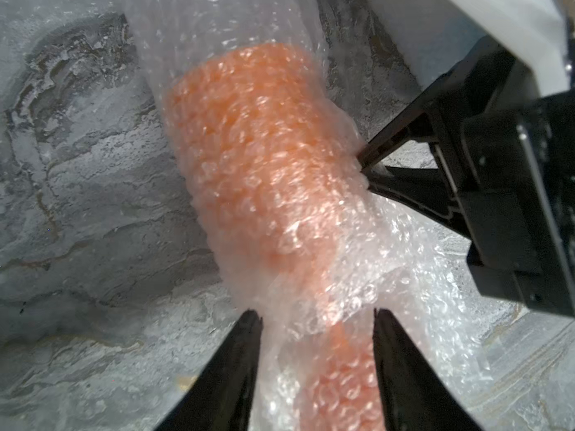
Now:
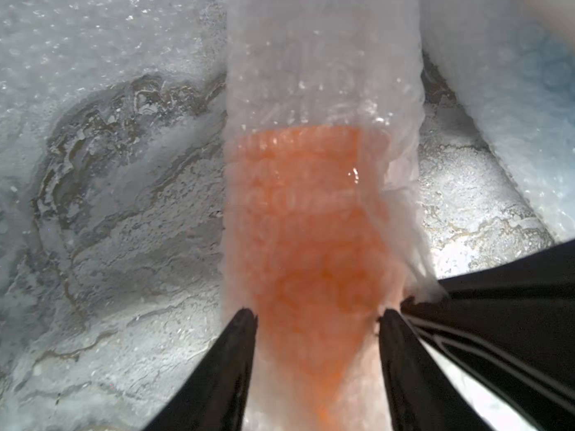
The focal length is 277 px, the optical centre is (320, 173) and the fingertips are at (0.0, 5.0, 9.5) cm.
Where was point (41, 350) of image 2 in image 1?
[7, 259]
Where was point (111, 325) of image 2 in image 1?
[87, 235]
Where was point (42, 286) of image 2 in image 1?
[11, 196]
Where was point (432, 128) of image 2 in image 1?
[385, 86]
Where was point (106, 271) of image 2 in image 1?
[84, 184]
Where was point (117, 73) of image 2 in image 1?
[107, 4]
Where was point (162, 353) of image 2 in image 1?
[139, 263]
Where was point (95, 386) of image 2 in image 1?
[67, 294]
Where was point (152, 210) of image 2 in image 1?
[136, 131]
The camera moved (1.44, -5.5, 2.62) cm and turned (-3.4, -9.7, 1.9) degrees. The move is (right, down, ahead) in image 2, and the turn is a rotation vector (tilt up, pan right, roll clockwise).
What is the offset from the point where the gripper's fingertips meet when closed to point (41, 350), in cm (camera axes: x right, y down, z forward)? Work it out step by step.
Same point in image 1: (7, 259)
Lens distortion: small
Corrected for the turn = (7, 259) rotated by (3.4, 9.7, -1.9) degrees = (103, 238)
Parallax in y = 238 - 350 = -112 px
Pixels from centre = 238 - 173 = 65 px
Depth = (focal length * move down - pixels from centre * move ahead) / parallax = (277 * (-5.5) - 65 * 2.62) / (-112) = (-1523.5 - 170.3) / (-112) = -1693.8 / (-112) = 15.1 cm
Right of the camera ≈ -15.2 cm
Down from the camera ≈ 9.1 cm
Offset = (right, down, depth) - fingertips = (-15.2, 9.1, 15.1) - (0.0, 5.0, 9.5) = (-15.2, 4.1, 5.6) cm
Would the fingertips close on that exact spot? no
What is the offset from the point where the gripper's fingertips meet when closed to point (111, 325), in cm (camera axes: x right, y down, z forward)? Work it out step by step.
Same point in image 1: (87, 235)
Lens distortion: small
Corrected for the turn = (87, 235) rotated by (3.4, 9.7, -1.9) degrees = (161, 218)
Parallax in y = 218 - 325 = -107 px
Pixels from centre = 218 - 173 = 45 px
Depth = (focal length * move down - pixels from centre * move ahead) / parallax = (277 * (-5.5) - 45 * 2.62) / (-107) = (-1523.5 - 117.9) / (-107) = -1641.4 / (-107) = 15.3 cm
Right of the camera ≈ -11.5 cm
Down from the camera ≈ 7.9 cm
Offset = (right, down, depth) - fingertips = (-11.5, 7.9, 15.3) - (0.0, 5.0, 9.5) = (-11.5, 2.9, 5.8) cm
Would the fingertips close on that exact spot? no
